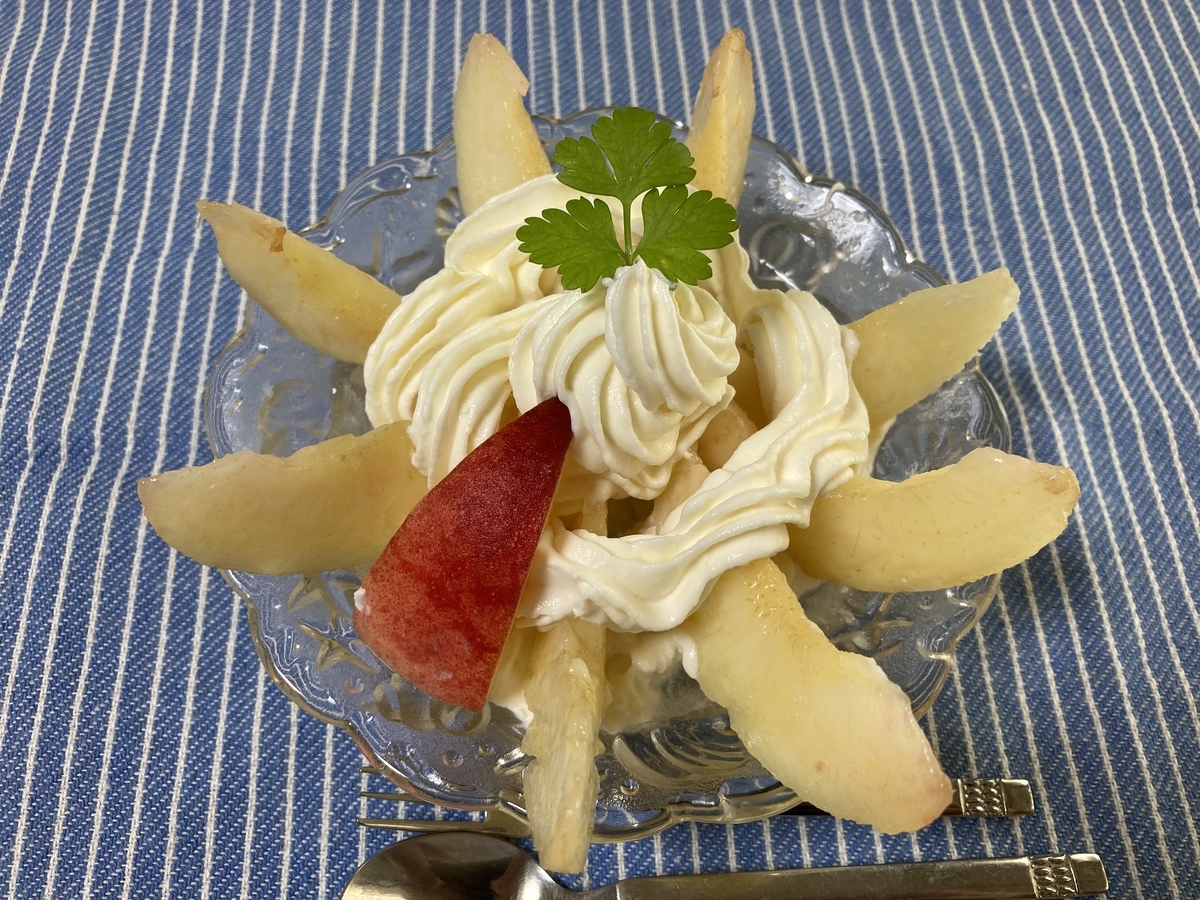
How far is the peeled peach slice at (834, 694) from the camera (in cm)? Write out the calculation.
Endpoints: (709, 592), (936, 819)
True size ~ 6.0 cm
Apparent size = sqrt((936 - 709)**2 + (819 - 592)**2) = 321 px
Focal length ~ 970 px
Depth = focal length * true size / apparent size = 970 * 6.0 / 321 = 18.1 cm
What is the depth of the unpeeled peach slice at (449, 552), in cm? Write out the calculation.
Endpoints: (551, 398), (447, 702)
True size ~ 6.0 cm
Apparent size = sqrt((551 - 447)**2 + (702 - 398)**2) = 321 px
Depth = focal length * true size / apparent size = 970 * 6.0 / 321 = 18.1 cm
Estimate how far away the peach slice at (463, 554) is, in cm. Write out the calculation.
Endpoints: (554, 398), (449, 703)
True size ~ 6.0 cm
Apparent size = sqrt((554 - 449)**2 + (703 - 398)**2) = 323 px
Depth = focal length * true size / apparent size = 970 * 6.0 / 323 = 18.0 cm
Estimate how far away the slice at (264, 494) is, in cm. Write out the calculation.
Endpoints: (158, 534), (425, 483)
True size ~ 5.5 cm
Apparent size = sqrt((425 - 158)**2 + (534 - 483)**2) = 272 px
Depth = focal length * true size / apparent size = 970 * 5.5 / 272 = 19.6 cm
